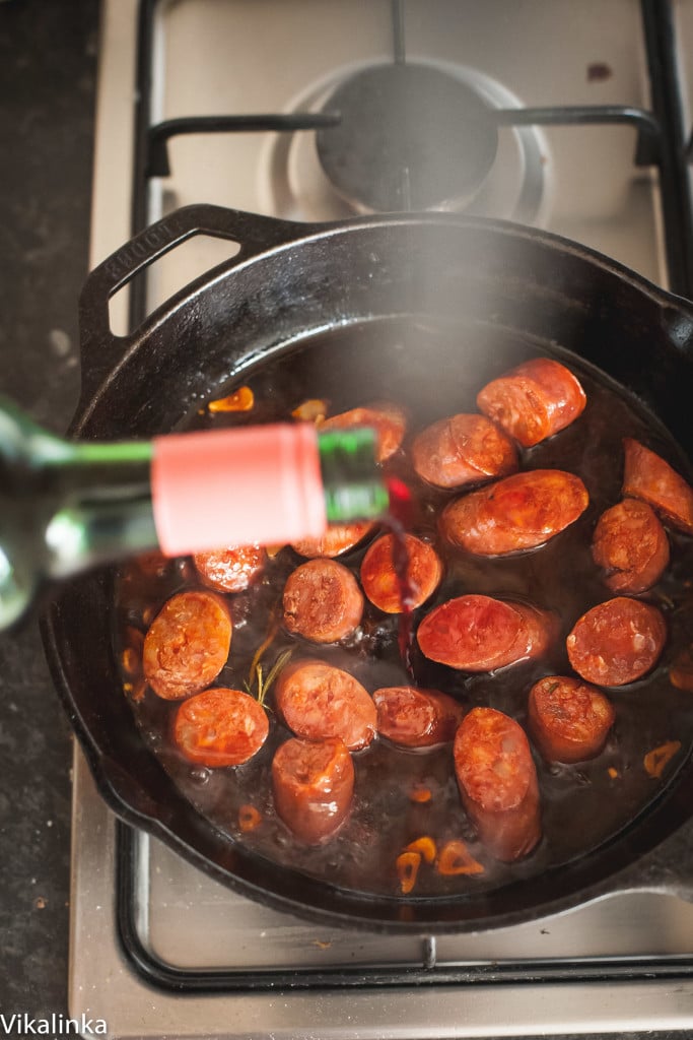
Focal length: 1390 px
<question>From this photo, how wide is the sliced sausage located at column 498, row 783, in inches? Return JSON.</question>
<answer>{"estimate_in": 1.1}</answer>
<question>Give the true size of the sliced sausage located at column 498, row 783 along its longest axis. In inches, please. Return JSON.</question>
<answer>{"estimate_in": 2.2}</answer>
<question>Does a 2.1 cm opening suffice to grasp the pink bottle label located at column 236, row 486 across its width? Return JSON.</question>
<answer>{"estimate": false}</answer>
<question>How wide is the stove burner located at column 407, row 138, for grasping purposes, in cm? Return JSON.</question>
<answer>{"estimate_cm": 7.8}</answer>
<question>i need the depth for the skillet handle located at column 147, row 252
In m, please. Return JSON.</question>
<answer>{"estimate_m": 0.535}</answer>
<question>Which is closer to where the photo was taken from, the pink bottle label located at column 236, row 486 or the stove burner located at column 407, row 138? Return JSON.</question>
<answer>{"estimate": "pink bottle label"}</answer>
